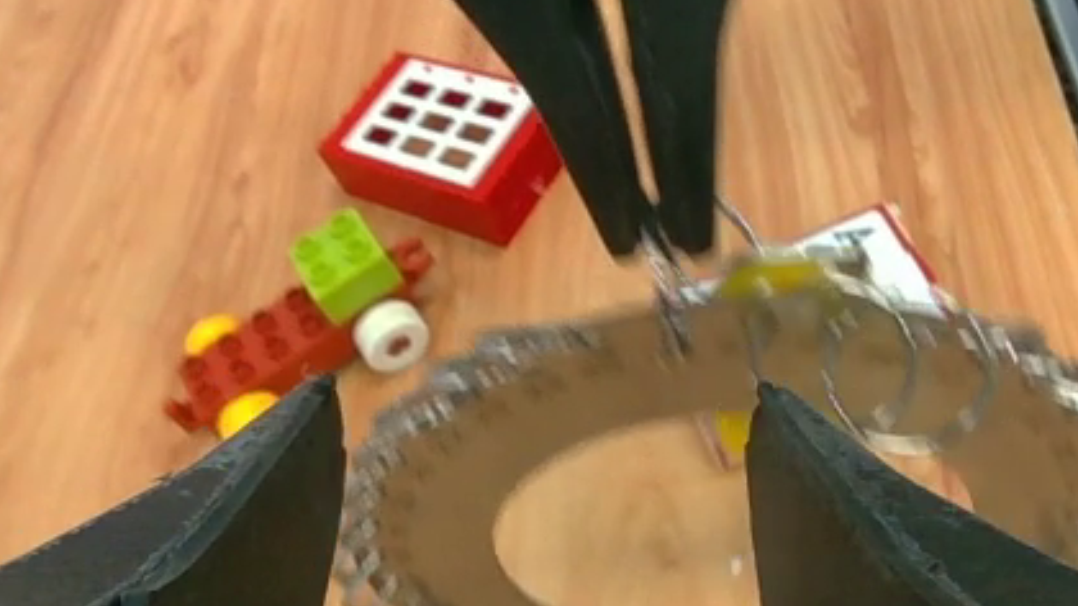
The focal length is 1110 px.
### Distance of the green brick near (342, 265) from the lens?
42 cm

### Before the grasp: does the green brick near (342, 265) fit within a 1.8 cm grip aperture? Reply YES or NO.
NO

